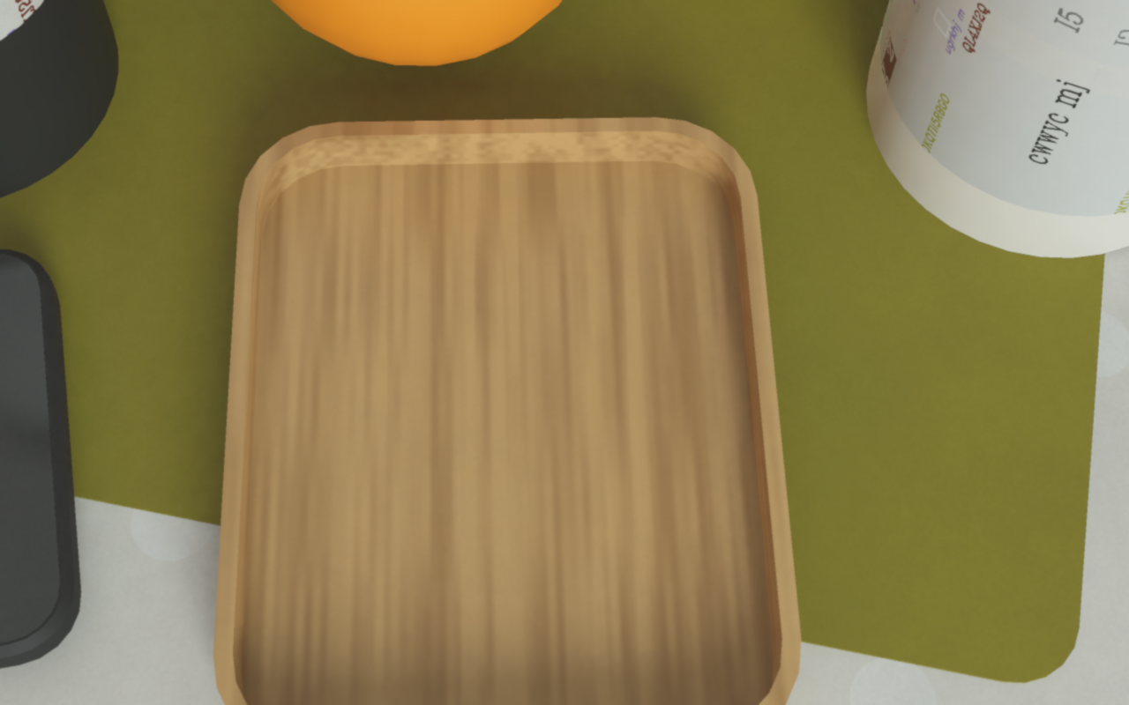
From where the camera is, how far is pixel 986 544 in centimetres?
29.7

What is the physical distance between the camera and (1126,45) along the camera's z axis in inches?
10.48

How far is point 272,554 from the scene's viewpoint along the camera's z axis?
0.290m

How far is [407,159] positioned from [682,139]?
0.169 feet

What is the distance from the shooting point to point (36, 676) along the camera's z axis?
28.3 cm

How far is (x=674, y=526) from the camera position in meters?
0.294

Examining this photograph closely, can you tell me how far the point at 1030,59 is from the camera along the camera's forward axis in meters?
0.278

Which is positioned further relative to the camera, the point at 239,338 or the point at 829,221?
the point at 829,221

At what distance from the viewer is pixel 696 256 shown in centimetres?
31.8

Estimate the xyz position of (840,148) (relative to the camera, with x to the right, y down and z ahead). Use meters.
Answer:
(0.053, -0.039, 0.333)

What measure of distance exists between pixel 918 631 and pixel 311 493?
105 mm

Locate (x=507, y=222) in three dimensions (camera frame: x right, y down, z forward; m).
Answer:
(-0.010, -0.024, 0.320)

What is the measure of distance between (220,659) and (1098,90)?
0.544 ft

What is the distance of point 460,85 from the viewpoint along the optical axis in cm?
33.7

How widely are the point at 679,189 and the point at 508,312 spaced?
0.135 ft

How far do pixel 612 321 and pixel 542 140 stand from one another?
0.120 ft

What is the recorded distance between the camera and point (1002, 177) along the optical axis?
0.305 meters

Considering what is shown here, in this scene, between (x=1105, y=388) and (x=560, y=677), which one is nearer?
(x=560, y=677)

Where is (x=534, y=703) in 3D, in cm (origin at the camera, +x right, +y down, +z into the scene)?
(-0.5, 5.7, 28.0)

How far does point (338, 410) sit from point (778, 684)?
0.293 ft
